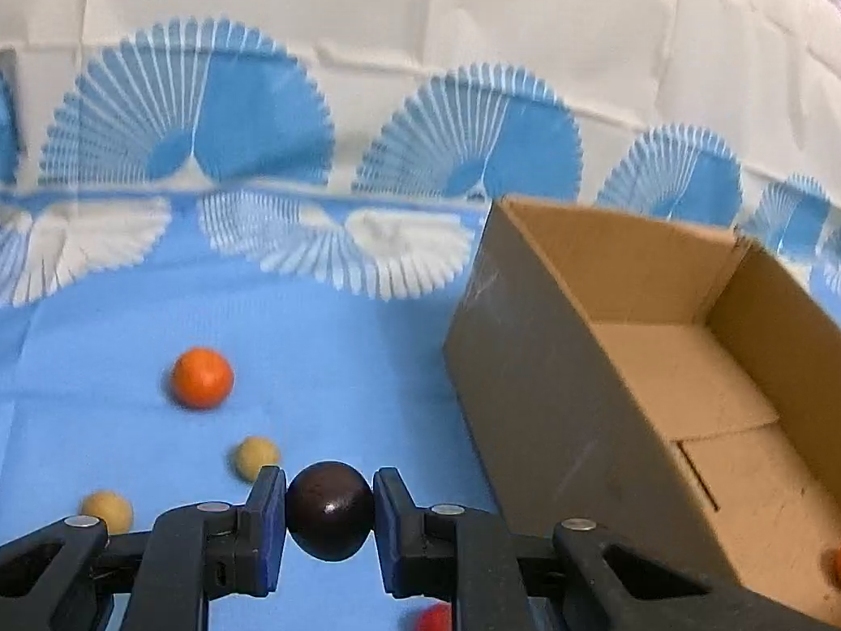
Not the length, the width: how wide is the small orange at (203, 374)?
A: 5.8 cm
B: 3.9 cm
B
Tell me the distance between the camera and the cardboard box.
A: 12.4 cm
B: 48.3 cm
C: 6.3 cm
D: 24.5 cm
B
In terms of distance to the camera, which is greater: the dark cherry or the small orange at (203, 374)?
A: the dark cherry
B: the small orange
B
